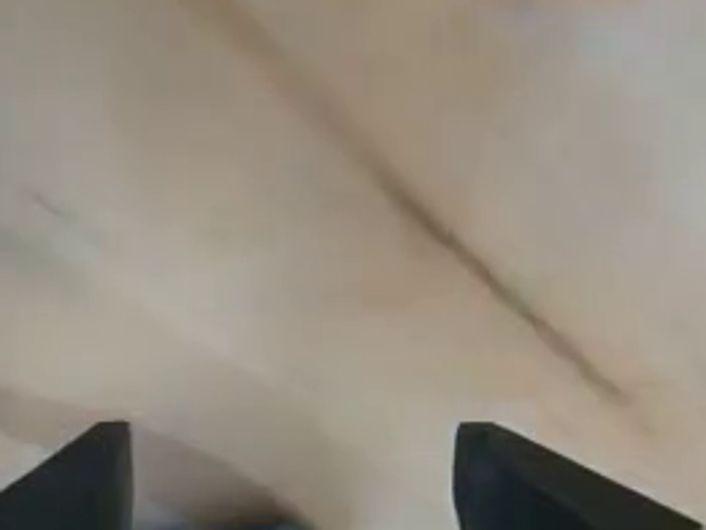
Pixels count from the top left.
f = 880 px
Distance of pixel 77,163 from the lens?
~99 mm
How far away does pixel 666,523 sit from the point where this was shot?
~79 mm
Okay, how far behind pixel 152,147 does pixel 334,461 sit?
~54 mm
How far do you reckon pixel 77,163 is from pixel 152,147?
~9 mm
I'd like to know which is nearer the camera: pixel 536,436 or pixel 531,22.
Pixel 531,22
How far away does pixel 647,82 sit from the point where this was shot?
~95 mm
